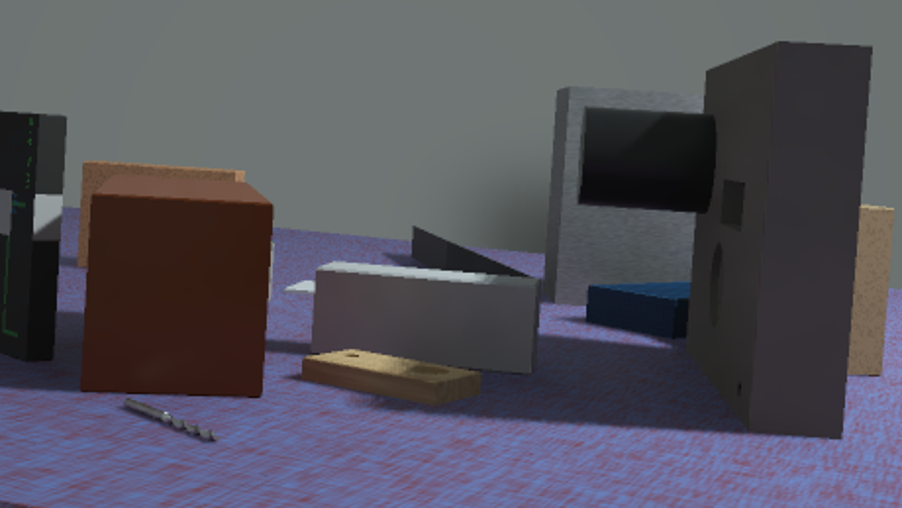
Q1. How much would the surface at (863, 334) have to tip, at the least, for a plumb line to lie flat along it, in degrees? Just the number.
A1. 0

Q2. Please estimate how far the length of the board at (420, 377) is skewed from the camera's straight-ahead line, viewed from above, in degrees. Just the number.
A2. 58

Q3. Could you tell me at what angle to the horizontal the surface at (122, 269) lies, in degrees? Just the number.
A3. 90

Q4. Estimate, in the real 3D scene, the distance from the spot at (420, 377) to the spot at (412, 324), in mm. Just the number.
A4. 81

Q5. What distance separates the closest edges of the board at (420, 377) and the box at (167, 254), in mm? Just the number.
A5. 19

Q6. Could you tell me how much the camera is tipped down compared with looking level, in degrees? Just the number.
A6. 5

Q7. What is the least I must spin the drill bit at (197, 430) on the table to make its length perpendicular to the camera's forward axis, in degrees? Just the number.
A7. 47

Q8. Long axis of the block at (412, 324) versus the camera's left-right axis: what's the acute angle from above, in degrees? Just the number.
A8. 8

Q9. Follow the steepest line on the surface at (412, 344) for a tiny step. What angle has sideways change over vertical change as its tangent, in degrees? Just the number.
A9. 0

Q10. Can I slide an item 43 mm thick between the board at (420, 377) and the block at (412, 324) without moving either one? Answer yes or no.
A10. no

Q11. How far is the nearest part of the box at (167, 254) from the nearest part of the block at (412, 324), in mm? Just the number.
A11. 29

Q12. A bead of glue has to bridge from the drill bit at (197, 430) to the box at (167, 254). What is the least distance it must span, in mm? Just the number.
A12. 22

